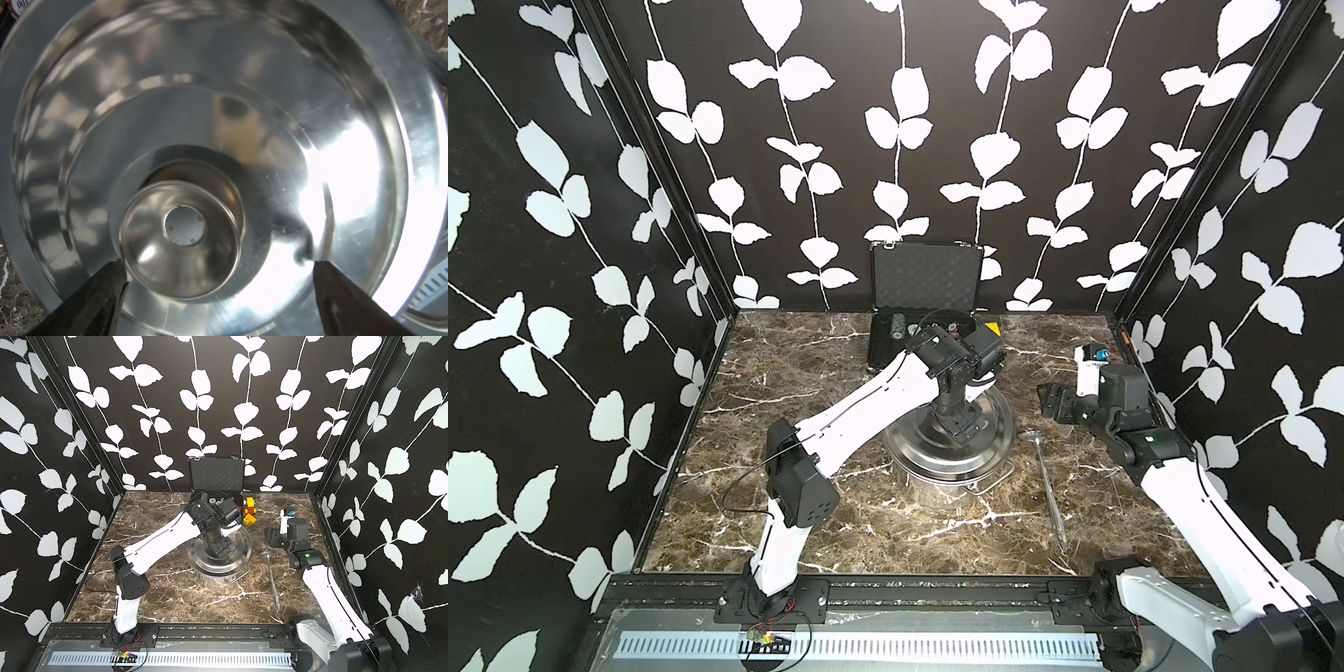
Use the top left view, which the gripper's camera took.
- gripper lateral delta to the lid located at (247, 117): Right 1.5 cm
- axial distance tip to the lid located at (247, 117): 3.9 cm
